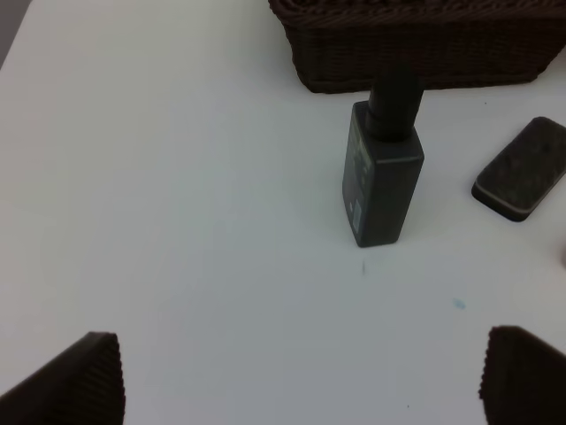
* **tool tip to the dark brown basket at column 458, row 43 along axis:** 38 centimeters
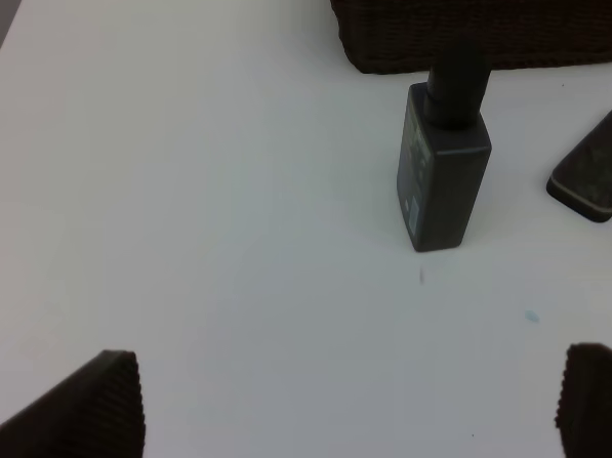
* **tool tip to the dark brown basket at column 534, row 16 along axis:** 39 centimeters
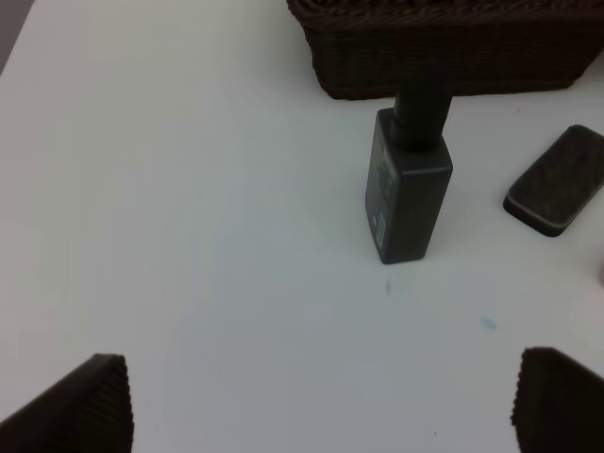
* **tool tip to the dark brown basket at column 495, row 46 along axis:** 38 centimeters
